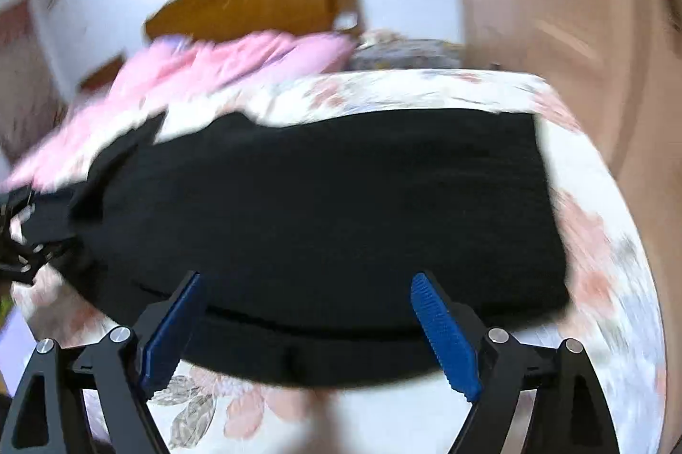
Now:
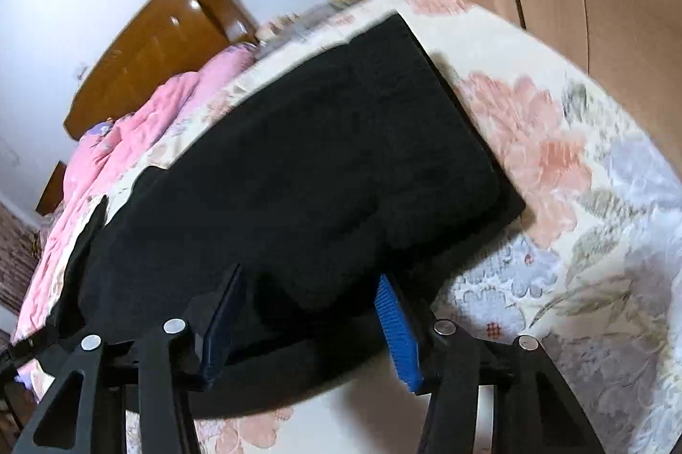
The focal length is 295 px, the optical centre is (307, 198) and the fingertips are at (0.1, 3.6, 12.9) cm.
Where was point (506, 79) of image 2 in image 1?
[585, 210]
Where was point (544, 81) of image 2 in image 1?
[610, 228]
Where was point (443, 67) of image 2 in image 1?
[544, 173]
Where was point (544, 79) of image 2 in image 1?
[611, 226]
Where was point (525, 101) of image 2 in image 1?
[592, 234]
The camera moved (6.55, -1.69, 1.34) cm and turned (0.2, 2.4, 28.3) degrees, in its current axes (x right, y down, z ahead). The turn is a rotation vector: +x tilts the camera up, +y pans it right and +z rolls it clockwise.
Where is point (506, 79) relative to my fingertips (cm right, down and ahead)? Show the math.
In image 1: (585, 210)
Lens distortion: too large to triangulate
Depth ≈ 16.1 cm
Right of the camera ≈ 14.0 cm
Down from the camera ≈ -8.5 cm
From the fingertips = (right, down, depth) − fingertips = (14.0, -8.5, 16.1) − (0.1, 3.6, 12.9) = (13.9, -12.1, 3.2) cm
Between the fingers? no
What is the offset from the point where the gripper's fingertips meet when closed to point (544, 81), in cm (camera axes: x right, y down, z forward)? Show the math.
In image 1: (610, 228)
Lens distortion: too large to triangulate
Depth ≈ 14.0 cm
Right of the camera ≈ 16.1 cm
Down from the camera ≈ -8.0 cm
From the fingertips = (right, down, depth) − fingertips = (16.1, -8.0, 14.0) − (0.1, 3.6, 12.9) = (16.0, -11.6, 1.1) cm
Between the fingers? no
